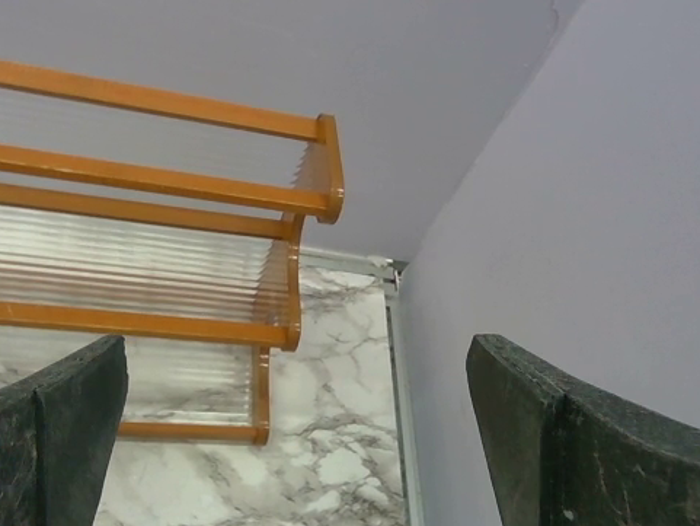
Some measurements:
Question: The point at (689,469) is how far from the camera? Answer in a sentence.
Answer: I'd say 64 mm.

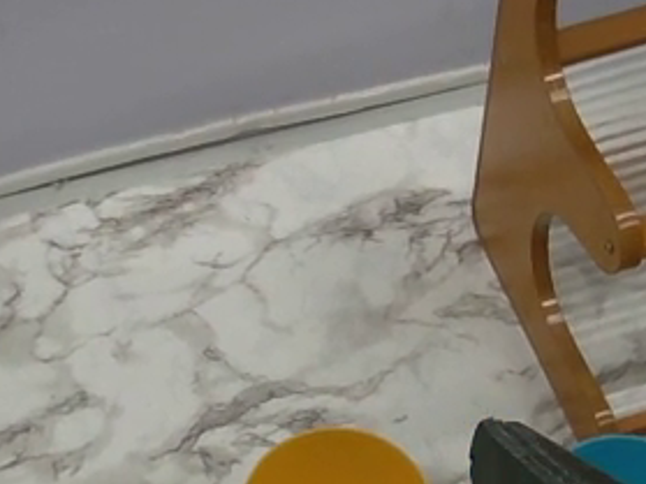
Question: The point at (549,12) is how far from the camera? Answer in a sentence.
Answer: I'd say 446 mm.

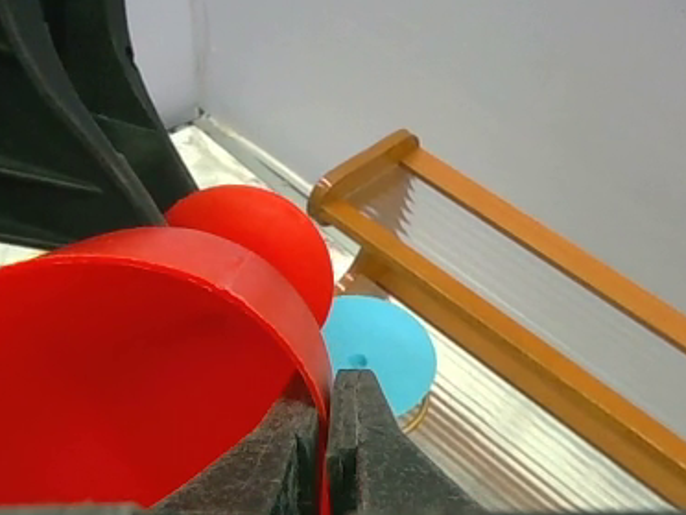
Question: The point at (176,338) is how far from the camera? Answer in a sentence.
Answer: I'd say 163 mm.

